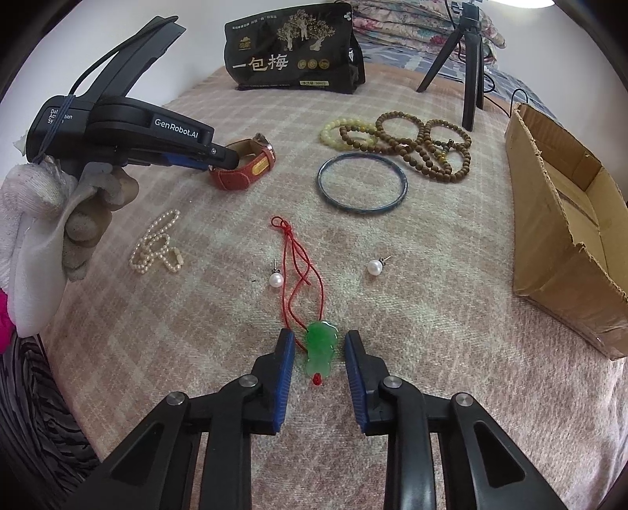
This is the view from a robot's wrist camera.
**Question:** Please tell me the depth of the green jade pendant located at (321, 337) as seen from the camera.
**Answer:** 12.0 cm.

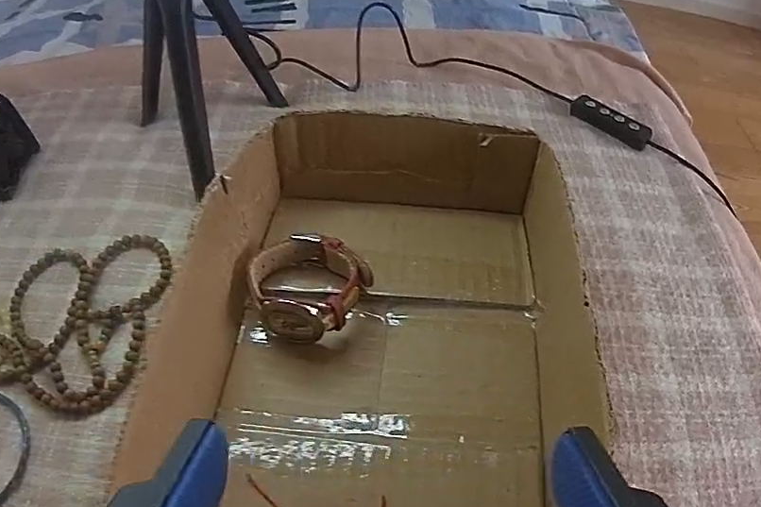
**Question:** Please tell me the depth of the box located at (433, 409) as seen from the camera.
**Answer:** 26.8 cm.

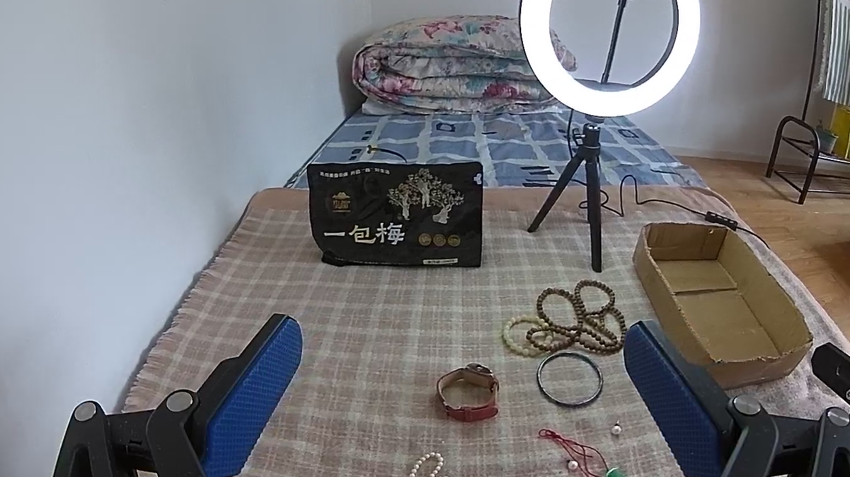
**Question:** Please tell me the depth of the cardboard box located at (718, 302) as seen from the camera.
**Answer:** 43.7 cm.

